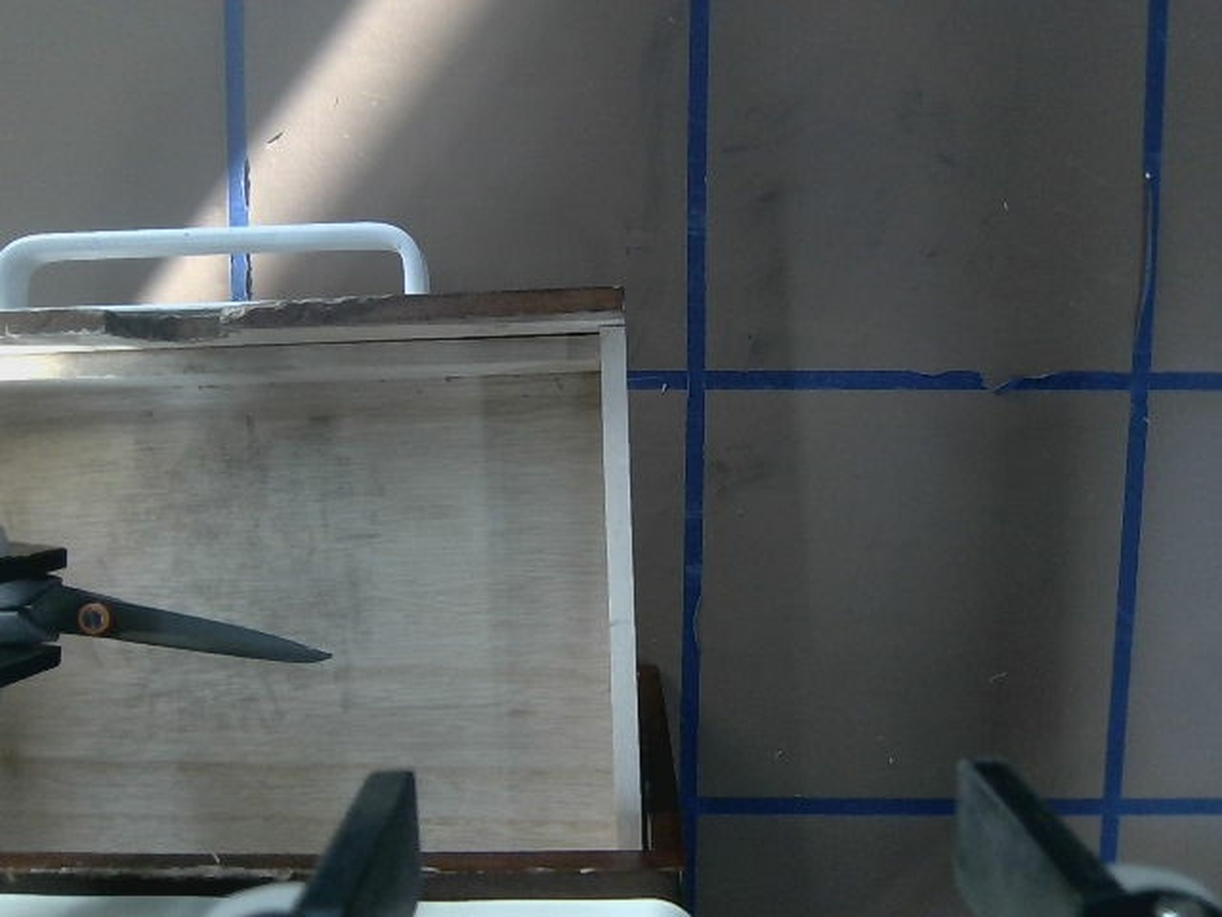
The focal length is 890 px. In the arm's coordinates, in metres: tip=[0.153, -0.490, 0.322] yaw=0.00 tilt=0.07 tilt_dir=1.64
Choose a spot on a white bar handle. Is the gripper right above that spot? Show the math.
White bar handle: at (23, 256)
Spot straight below the gripper: (646, 548)
Error right in the image ≈ -0.235 m
Error up in the image ≈ 0.133 m
Image right, in the arm's axes = (cos(yaw), sin(yaw)) = (cos(0.00), sin(0.00)) = (1.000, 0.000)
Image up, in the arm's axes = (-sin(yaw), cos(yaw)) = (0.000, 1.000)
Move = error right × image right + error up × image up = -0.235 × (1.000, 0.000) + 0.133 × (0.000, 1.000) = (-0.235, 0.133) m
Target = tip + move = (0.153, -0.490) + (-0.235, 0.133) = (-0.082, -0.357) m
Length of the move = √((-0.235)² + 0.133²) = 0.270 m
Lined up (within 0.02 m)? 0.270 ≥ 0.02, so no
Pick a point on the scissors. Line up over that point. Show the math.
Scissors: at (41, 610)
Spot straight below the gripper: (646, 548)
Error right in the image ≈ -0.202 m
Error up in the image ≈ 0.008 m, ignoring height (the point only appears below the landing spot because of the viewpoint)
Image right, in the arm's axes = (cos(yaw), sin(yaw)) = (cos(0.00), sin(0.00)) = (1.000, 0.000)
Image up, in the arm's axes = (-sin(yaw), cos(yaw)) = (0.000, 1.000)
Move = error right × image right + error up × image up = -0.202 × (1.000, 0.000) + 0.008 × (0.000, 1.000) = (-0.202, 0.008) m
Target = tip + move = (0.153, -0.490) + (-0.202, 0.008) = (-0.049, -0.482) m
Length of the move = √((-0.202)² + 0.008²) = 0.202 m
Lined up already (within 0.02 m)? 0.202 ≥ 0.02, so no
